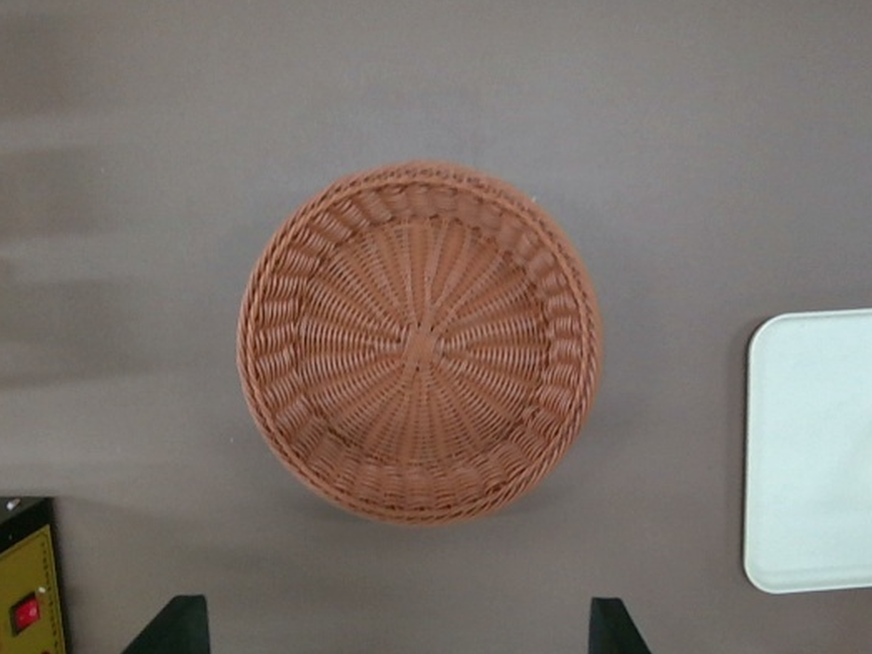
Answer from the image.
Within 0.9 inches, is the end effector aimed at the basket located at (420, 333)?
no
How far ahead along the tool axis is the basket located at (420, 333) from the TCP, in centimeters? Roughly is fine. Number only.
41
